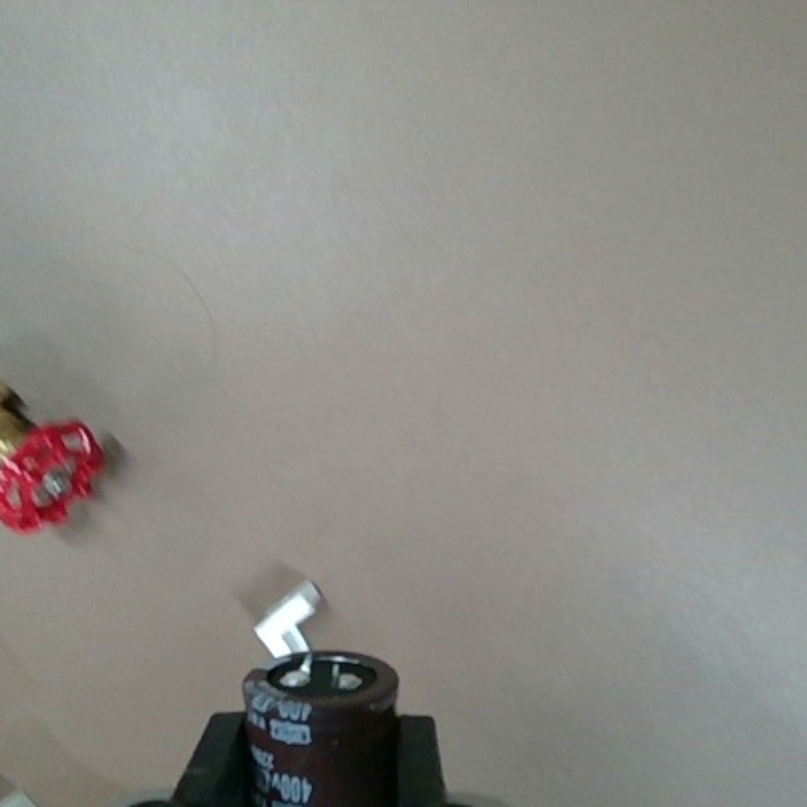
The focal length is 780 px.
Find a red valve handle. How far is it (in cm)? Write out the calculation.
Location: (51, 471)
Opposite edges: (3, 522), (91, 434)
Span in the image = √((91 - 3)² + (522 - 434)²) = 124 px
Actual span ≈ 4.8 cm
Distance = focal length · actual span / span in the image = 780 · 4.8 / 124 = 30.2 cm
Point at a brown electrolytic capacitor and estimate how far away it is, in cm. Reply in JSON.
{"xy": [325, 705], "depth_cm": 13.5}
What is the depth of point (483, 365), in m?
0.330
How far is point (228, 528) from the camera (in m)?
0.346
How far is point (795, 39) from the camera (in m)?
0.305
